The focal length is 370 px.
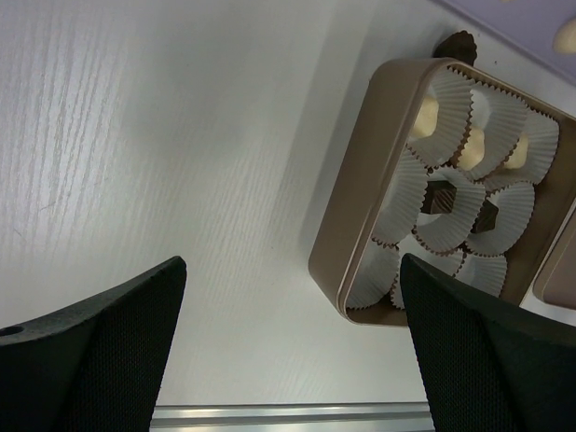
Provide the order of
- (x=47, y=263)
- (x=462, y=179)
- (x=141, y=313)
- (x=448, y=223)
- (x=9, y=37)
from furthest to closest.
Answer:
(x=448, y=223), (x=462, y=179), (x=47, y=263), (x=9, y=37), (x=141, y=313)

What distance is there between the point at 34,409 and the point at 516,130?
32.0cm

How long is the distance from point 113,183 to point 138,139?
0.03 m

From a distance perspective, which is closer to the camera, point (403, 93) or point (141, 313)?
point (141, 313)

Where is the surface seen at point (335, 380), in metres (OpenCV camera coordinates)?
(0.046, 0.161, 0.354)

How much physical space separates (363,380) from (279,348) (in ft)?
0.37

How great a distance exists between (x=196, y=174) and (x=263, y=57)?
8.6 cm

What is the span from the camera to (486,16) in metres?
0.27

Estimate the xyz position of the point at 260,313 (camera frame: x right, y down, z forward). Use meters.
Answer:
(-0.022, 0.079, 0.297)

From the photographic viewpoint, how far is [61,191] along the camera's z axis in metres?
0.22

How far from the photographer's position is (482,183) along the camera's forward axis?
291 millimetres

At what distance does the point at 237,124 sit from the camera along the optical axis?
0.785 ft

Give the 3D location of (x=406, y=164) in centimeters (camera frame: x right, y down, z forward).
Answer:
(8.8, -3.8, 26.8)

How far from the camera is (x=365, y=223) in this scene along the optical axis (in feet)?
0.78

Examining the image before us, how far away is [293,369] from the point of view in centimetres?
33.1

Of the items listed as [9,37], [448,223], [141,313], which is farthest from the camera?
[448,223]

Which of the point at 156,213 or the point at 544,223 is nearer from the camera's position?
the point at 156,213

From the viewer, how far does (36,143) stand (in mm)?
206

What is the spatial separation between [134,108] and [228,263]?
4.83 inches

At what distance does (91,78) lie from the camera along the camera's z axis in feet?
0.67

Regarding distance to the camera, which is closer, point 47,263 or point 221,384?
point 47,263

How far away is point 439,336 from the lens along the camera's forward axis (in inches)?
4.23

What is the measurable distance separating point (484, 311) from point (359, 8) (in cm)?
21.9
